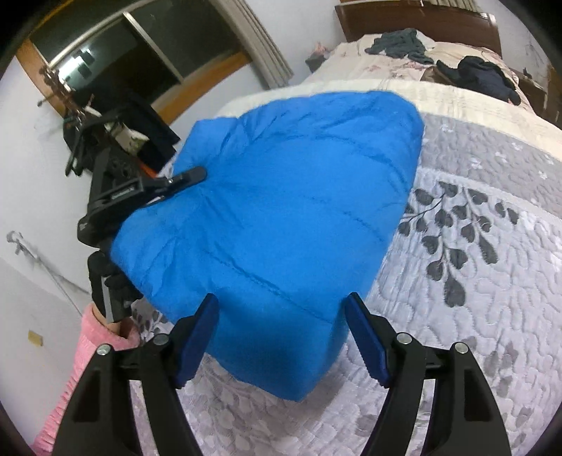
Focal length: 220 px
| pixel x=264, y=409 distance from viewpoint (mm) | 166 |
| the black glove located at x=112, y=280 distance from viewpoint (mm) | 189 |
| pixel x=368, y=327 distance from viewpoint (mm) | 84 |
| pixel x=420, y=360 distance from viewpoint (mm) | 58 |
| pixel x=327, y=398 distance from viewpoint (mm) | 151 |
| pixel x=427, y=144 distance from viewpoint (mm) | 230 |
